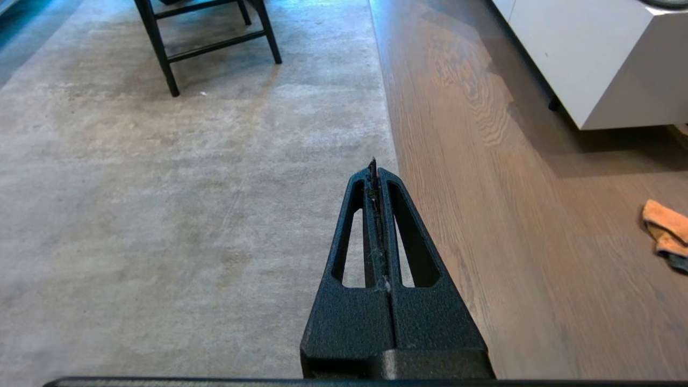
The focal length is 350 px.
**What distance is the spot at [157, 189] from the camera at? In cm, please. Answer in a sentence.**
The estimated depth of the spot at [157, 189] from the camera is 99.2 centimeters.

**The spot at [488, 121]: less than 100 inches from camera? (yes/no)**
yes

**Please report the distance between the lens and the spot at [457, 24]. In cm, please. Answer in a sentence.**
The spot at [457, 24] has a depth from the camera of 147.7 centimeters.

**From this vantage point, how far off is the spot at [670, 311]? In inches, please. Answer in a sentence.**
The camera is separated from the spot at [670, 311] by 28.6 inches.

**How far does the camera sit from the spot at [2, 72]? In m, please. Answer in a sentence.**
Measured from the camera, the spot at [2, 72] is 1.403 meters away.

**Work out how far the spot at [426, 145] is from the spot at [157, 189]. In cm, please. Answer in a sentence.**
A straight line from the spot at [426, 145] to the spot at [157, 189] would be 80.1 centimeters long.

